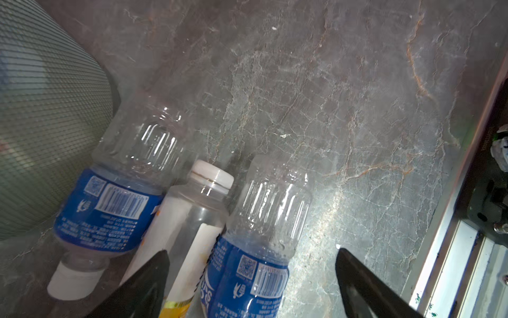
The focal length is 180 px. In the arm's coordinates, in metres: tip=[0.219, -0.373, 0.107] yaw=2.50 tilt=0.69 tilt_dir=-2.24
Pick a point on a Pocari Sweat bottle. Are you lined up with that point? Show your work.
Pocari Sweat bottle: at (246, 275)
Going straight down, the gripper lands at: (249, 245)
Gap right in the picture ~ -0.002 m
Gap up in the picture ~ -0.018 m
Picture right, in the arm's axes = (cos(yaw), sin(yaw)) = (cos(2.50), sin(2.50)) = (-0.801, 0.598)
Picture up, in the arm's axes = (-sin(yaw), cos(yaw)) = (-0.598, -0.801)
Move = gap right * picture right + gap up * picture up = -0.002 * (-0.801, 0.598) + (-0.018) * (-0.598, -0.801) = (0.012, 0.013) m
Goal = tip + move = (0.219, -0.373) + (0.012, 0.013) = (0.231, -0.360) m
Distance to move = sqrt(0.012**2 + 0.013**2) = 0.018 m
Lined up (within 0.02 m)? 0.018 < 0.02, so yes
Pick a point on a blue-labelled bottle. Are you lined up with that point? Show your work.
Blue-labelled bottle: at (104, 217)
Going straight down, the gripper lands at: (249, 245)
Gap right in the picture ~ -0.105 m
Gap up in the picture ~ 0.018 m
Picture right, in the arm's axes = (cos(yaw), sin(yaw)) = (cos(2.50), sin(2.50)) = (-0.801, 0.598)
Picture up, in the arm's axes = (-sin(yaw), cos(yaw)) = (-0.598, -0.801)
Move = gap right * picture right + gap up * picture up = -0.105 * (-0.801, 0.598) + 0.018 * (-0.598, -0.801) = (0.073, -0.077) m
Goal = tip + move = (0.219, -0.373) + (0.073, -0.077) = (0.292, -0.450) m
Distance to move = sqrt(0.073**2 + (-0.077)**2) = 0.106 m
Lined up (within 0.02 m)? 0.106 >= 0.02, so no
